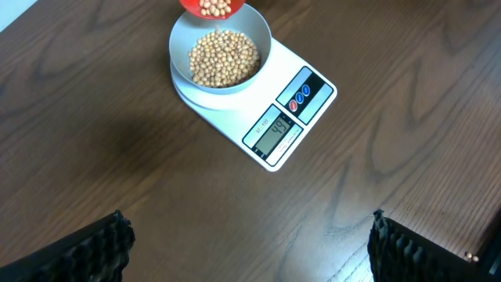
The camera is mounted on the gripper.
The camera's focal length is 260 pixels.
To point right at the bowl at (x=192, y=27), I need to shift 7.5 centimetres left and 6.0 centimetres up.
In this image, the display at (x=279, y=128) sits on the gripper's right.
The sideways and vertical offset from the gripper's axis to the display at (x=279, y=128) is 3.7 centimetres right and 6.3 centimetres down.
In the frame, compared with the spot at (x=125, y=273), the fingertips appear higher.
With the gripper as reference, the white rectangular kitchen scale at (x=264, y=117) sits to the right.
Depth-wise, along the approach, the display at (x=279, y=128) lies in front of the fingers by 24.4 centimetres.
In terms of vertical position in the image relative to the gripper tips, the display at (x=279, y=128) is further up.
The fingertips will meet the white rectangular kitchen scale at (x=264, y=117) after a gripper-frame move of 1.8 centimetres right, 4.9 centimetres down and 25.0 centimetres forward.
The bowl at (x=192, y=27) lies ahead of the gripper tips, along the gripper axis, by 27.9 centimetres.
